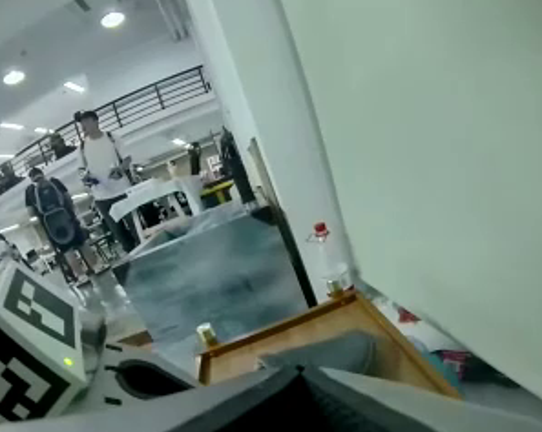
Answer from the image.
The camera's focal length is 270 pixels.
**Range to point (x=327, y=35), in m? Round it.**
about 0.50 m

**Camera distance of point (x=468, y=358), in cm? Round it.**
about 39 cm

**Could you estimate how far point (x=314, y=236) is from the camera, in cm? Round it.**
about 78 cm

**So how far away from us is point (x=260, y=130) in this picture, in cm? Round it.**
about 73 cm

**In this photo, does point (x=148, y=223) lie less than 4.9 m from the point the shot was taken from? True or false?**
true

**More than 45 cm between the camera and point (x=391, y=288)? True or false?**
true

